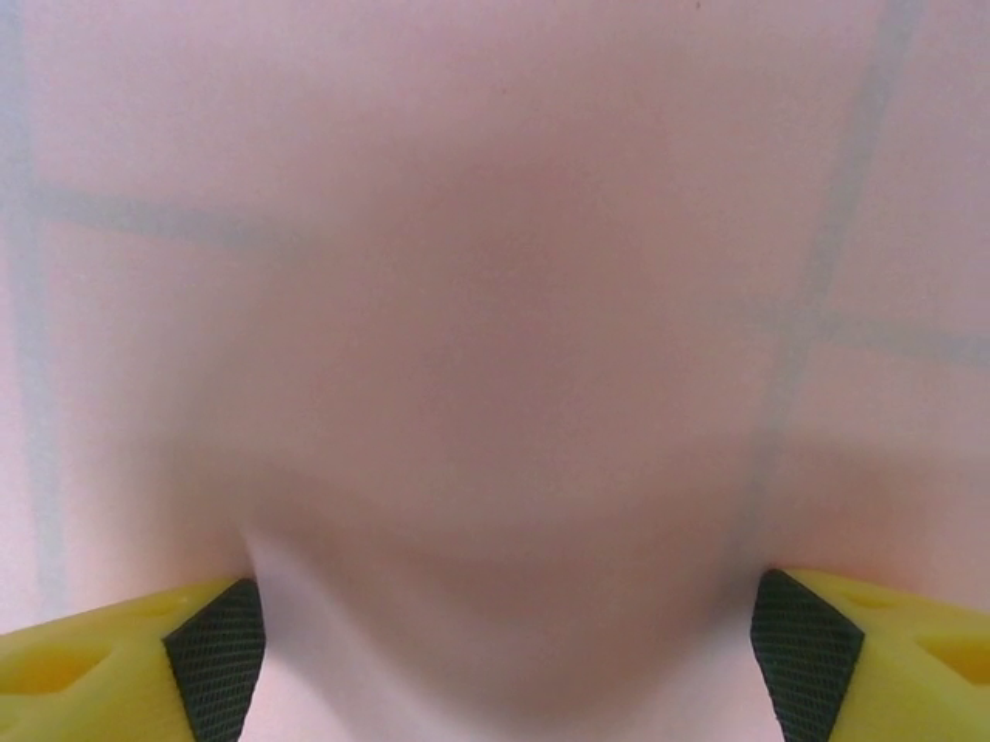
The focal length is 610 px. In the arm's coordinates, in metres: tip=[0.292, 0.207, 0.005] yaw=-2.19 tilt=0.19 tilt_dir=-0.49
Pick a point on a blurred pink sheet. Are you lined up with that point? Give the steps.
Blurred pink sheet: at (495, 277)
Spot straight below the gripper: (508, 602)
Offset right in the picture ≈ -0.001 m
Offset up in the picture ≈ 0.050 m
Picture right, in the arm's axes = (cos(yaw), sin(yaw)) = (cos(-2.19), sin(-2.19)) = (-0.580, -0.814)
Picture up, in the arm's axes = (-sin(yaw), cos(yaw)) = (0.814, -0.580)
Move = offset right · picture right + offset up · picture up = -0.001 · (-0.580, -0.814) + 0.050 · (0.814, -0.580) = (0.041, -0.028) m
New position = tip + move = (0.292, 0.207) + (0.041, -0.028) = (0.333, 0.179) m
Length of the move = √(0.041² + (-0.028)²) = 0.050 m
Lined up (within 0.02 m)? 0.050 ≥ 0.02, so no
